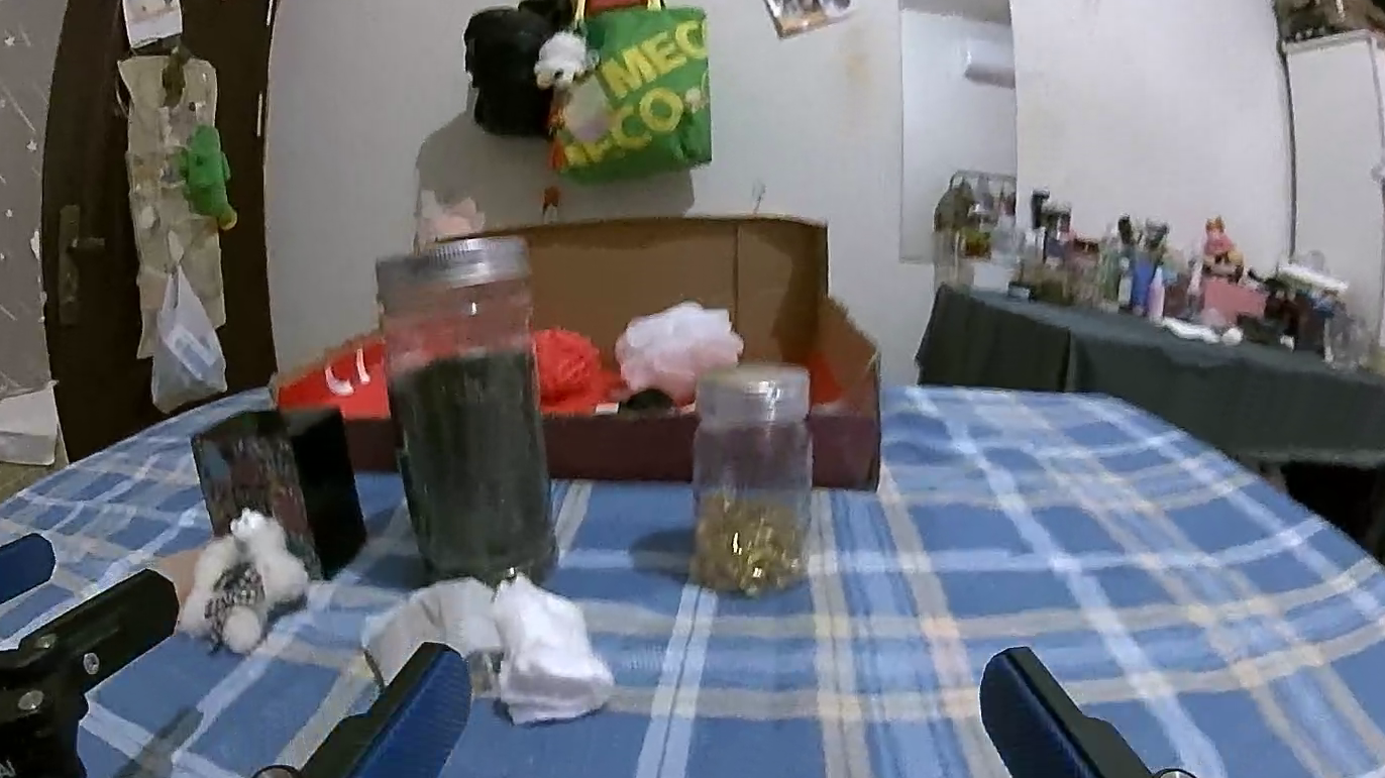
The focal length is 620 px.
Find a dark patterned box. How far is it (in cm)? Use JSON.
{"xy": [281, 464], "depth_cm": 20.4}
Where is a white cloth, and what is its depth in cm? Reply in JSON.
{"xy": [555, 678], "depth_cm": 15.8}
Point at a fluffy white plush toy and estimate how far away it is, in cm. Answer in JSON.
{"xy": [247, 574], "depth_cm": 18.2}
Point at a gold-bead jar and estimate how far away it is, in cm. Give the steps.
Position in the image: (752, 446)
Endpoints: (693, 479), (810, 480)
Apparent span = √((810 - 693)² + (480 - 479)²) = 117 px
Actual span ≈ 4.2 cm
Distance from the camera = focal length · actual span / apparent span = 620 · 4.2 / 117 = 22.3 cm
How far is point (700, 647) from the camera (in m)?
0.196
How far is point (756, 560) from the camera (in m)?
0.223
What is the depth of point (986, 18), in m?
1.124
